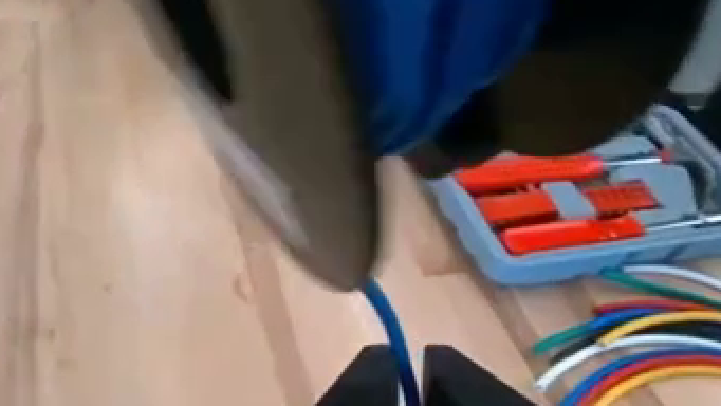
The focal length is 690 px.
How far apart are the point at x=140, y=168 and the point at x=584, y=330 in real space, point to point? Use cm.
24.5 cm.

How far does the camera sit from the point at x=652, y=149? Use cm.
44.8 cm.

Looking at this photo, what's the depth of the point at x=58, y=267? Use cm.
30.7 cm.

